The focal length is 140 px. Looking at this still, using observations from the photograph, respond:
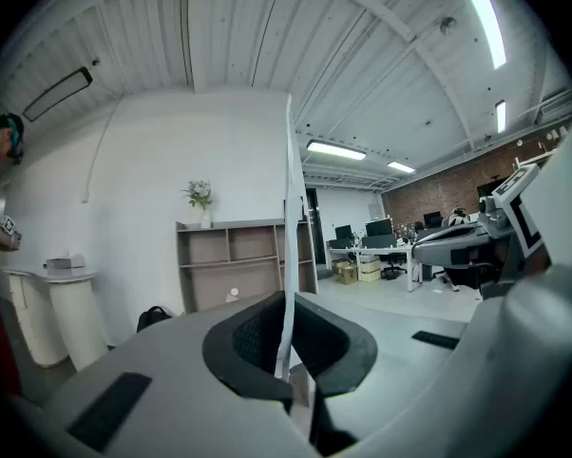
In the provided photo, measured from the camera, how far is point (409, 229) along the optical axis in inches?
113.12

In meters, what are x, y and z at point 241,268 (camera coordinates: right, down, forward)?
(-0.337, 0.304, 1.055)

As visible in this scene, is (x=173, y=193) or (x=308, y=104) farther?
(x=308, y=104)

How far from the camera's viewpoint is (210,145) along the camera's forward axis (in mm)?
1146

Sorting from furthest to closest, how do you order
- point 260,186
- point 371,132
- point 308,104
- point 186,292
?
point 371,132 > point 308,104 > point 260,186 > point 186,292

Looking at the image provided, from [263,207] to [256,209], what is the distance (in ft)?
0.227

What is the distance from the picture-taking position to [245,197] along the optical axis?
3.870 feet

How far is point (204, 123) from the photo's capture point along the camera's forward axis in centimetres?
116.0

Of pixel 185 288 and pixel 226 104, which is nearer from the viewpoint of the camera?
pixel 185 288

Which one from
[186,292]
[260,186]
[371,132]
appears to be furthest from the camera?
[371,132]

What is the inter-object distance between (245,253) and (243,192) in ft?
1.694

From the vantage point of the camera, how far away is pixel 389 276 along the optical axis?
145.67 inches

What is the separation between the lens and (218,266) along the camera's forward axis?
1.012 metres

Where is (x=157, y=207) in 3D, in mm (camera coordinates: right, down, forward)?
(-1058, -168, 934)

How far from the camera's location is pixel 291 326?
0.089 m

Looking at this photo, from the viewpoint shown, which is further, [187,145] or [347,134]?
[347,134]

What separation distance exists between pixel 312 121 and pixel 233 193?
2444mm

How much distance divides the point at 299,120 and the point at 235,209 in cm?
240.0

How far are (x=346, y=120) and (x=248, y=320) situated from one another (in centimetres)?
357.1

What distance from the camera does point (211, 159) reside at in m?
1.132

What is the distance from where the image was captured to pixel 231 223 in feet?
3.576

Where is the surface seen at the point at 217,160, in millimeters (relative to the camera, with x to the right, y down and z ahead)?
(-626, -625, 1147)

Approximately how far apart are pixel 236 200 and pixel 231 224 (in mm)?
218
